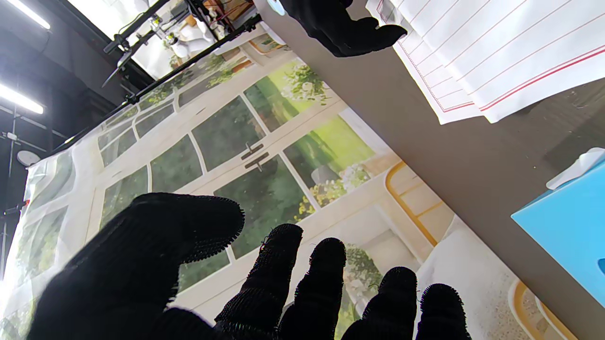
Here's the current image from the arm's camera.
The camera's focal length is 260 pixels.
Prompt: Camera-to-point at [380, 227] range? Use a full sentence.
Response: The estimated depth of the point at [380, 227] from the camera is 502 mm.

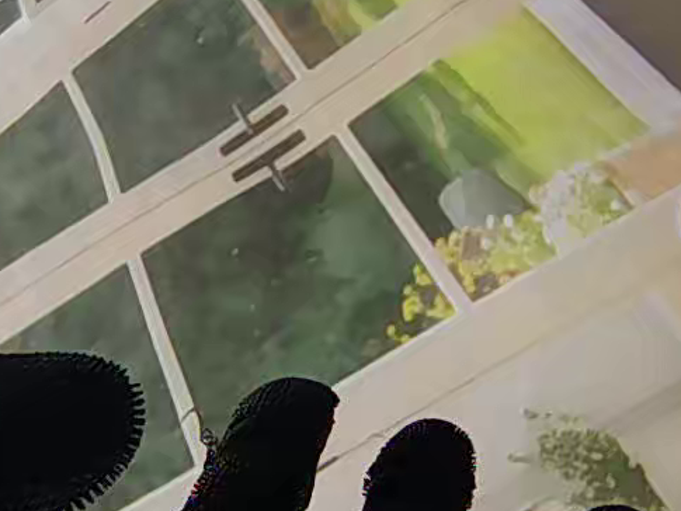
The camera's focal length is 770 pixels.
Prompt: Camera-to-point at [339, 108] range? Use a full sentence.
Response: The estimated depth of the point at [339, 108] from the camera is 650 mm.

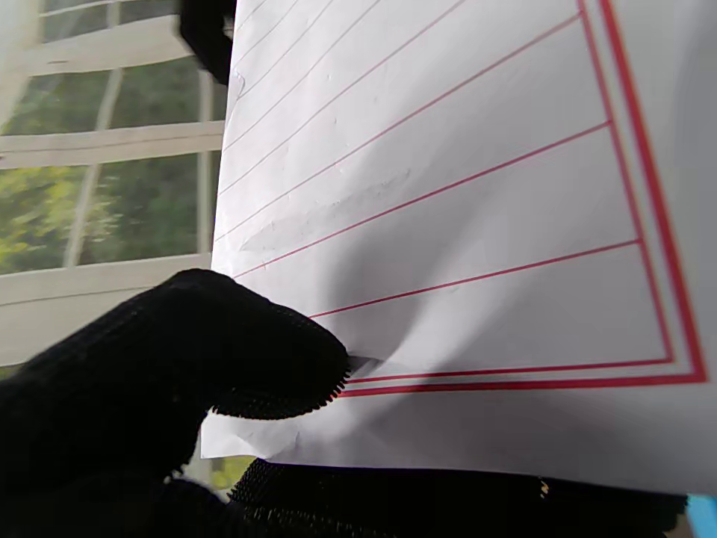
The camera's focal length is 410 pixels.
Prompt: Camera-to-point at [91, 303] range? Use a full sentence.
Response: The estimated depth of the point at [91, 303] from the camera is 526 mm.

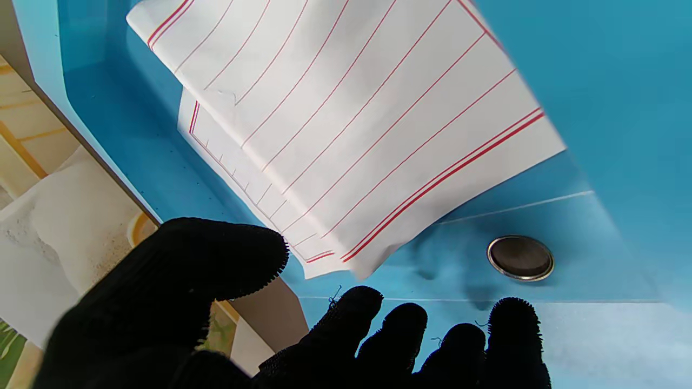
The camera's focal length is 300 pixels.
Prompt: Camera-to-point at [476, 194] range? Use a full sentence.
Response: The estimated depth of the point at [476, 194] from the camera is 136 mm.

